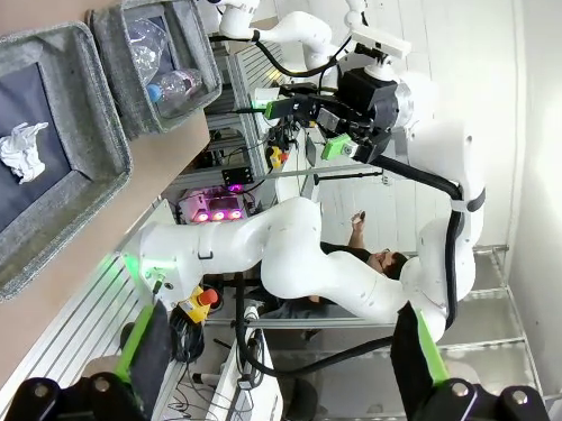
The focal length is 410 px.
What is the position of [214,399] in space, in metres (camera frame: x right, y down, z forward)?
(-0.168, 0.484, 0.962)

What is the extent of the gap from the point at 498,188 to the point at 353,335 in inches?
74.77

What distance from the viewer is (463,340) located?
10.049 ft

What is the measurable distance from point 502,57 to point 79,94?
3393 mm

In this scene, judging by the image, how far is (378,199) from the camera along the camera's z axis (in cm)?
355.6

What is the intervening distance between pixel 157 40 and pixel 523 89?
3236 mm

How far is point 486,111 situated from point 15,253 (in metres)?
3.562

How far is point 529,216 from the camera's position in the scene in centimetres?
302.8

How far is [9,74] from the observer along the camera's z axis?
1.261ft

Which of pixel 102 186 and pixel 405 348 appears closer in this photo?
pixel 405 348

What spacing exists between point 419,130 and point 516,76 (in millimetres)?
3089

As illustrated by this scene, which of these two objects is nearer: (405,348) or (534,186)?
(405,348)

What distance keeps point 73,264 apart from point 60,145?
0.160m

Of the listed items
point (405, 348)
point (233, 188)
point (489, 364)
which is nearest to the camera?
point (405, 348)

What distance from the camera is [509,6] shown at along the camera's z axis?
266.4 centimetres

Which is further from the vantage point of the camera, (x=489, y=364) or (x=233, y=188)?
(x=489, y=364)

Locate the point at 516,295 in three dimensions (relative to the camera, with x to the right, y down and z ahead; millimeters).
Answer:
(2198, 783, 3317)

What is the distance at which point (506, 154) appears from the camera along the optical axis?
326.9 cm

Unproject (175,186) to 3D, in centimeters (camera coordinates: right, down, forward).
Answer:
(-54.8, -12.4, 209.0)

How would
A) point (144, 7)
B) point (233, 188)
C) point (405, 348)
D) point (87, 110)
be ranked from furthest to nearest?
point (233, 188) > point (144, 7) > point (87, 110) > point (405, 348)

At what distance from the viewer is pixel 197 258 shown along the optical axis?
86.2cm

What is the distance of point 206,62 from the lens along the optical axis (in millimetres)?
792

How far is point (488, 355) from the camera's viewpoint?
2.878 m
